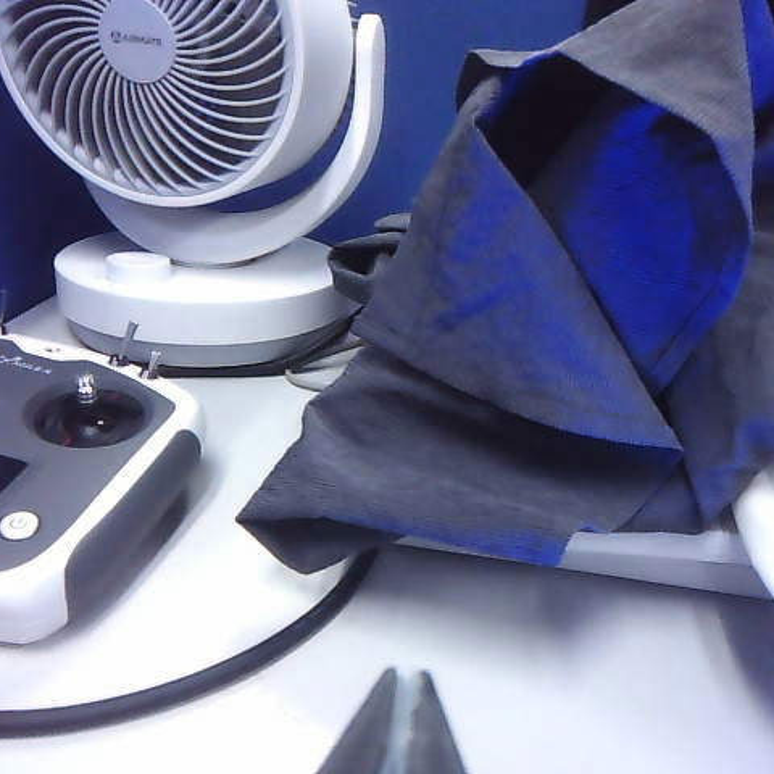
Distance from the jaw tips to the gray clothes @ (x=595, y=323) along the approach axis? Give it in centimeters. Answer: That'd be 19.5 centimeters.
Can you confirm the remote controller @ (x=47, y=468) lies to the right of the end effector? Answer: no
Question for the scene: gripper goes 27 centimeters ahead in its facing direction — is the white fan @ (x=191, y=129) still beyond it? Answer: yes
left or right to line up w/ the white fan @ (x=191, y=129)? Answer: I'd say left.
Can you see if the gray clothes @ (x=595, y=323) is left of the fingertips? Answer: no
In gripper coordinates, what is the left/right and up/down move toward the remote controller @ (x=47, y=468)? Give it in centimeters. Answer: You'd move 16.9 centimeters to the left and 9.5 centimeters down.
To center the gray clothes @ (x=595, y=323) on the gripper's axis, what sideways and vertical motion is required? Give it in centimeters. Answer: The in-plane displacement from the gripper axis to the gray clothes @ (x=595, y=323) amounts to 5.3 centimeters to the right and 3.5 centimeters down.
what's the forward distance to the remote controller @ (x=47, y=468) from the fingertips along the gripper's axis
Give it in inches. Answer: About 7.1 inches.
